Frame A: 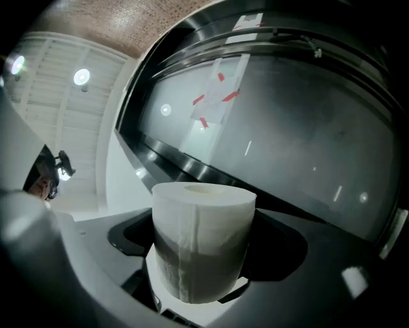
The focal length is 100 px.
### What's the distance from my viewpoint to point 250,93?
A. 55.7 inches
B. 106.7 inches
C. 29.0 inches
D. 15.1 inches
D. 15.1 inches

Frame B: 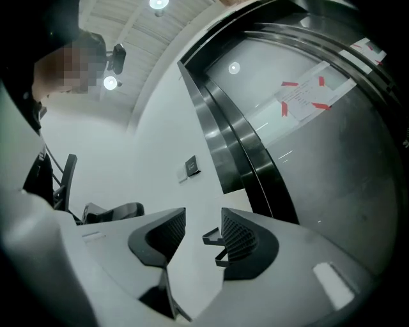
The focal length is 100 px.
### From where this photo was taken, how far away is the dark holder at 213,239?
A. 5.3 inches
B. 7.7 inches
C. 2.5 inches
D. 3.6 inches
B. 7.7 inches

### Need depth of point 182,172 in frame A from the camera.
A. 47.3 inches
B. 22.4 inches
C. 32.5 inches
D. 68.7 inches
B. 22.4 inches

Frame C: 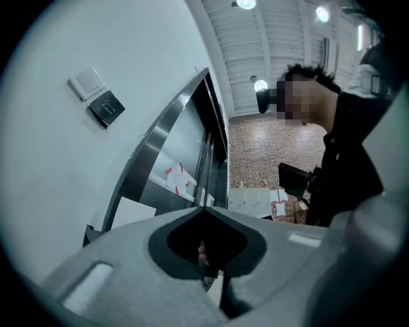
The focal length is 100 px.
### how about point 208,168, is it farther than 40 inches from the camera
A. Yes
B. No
A. Yes

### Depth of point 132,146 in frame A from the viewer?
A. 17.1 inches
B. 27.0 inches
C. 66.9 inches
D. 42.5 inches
B. 27.0 inches

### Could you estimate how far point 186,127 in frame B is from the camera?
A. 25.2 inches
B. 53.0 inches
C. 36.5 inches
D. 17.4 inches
A. 25.2 inches

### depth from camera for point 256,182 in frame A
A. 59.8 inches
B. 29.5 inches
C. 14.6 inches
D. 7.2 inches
C. 14.6 inches

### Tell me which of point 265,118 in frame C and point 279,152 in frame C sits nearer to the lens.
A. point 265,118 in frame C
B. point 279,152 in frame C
B. point 279,152 in frame C

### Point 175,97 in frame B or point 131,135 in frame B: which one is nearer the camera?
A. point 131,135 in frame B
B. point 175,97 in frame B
B. point 175,97 in frame B

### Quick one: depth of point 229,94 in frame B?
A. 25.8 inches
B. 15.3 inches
A. 25.8 inches

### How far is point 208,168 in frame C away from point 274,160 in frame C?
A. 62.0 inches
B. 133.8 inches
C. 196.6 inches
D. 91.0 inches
D. 91.0 inches

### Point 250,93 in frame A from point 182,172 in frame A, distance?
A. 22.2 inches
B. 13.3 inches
A. 22.2 inches

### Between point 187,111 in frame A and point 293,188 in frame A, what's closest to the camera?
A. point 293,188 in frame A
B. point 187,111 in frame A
A. point 293,188 in frame A

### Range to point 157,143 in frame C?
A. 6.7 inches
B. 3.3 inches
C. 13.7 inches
C. 13.7 inches

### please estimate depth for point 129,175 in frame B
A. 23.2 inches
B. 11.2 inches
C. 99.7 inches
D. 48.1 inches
C. 99.7 inches

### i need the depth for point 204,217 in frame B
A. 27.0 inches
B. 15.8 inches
B. 15.8 inches

